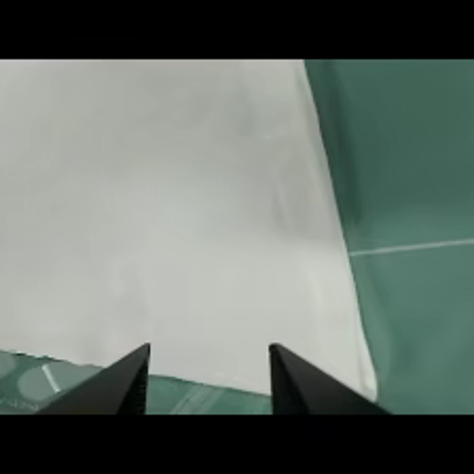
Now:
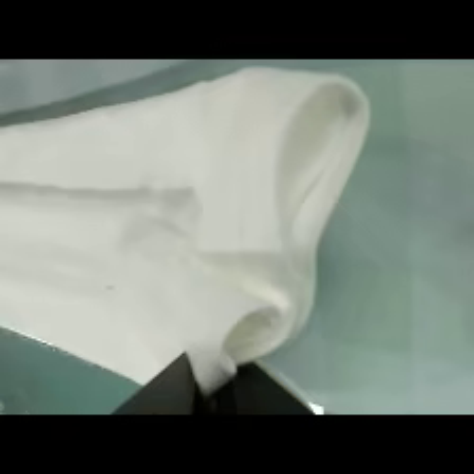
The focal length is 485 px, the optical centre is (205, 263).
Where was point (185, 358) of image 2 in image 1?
on the gripper
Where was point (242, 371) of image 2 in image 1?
on the gripper
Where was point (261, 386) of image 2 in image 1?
on the gripper
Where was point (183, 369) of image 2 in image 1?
on the gripper
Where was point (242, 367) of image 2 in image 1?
on the gripper
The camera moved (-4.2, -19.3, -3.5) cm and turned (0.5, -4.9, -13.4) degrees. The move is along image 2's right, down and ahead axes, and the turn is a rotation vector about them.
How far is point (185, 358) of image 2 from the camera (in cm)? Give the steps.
Match in image 1: it moves with the camera, so can't triangulate
Depth by eye ≈ 17.4 cm
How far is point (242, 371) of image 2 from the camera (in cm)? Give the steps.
Match in image 1: it moves with the camera, so can't triangulate
Depth by eye ≈ 16.3 cm
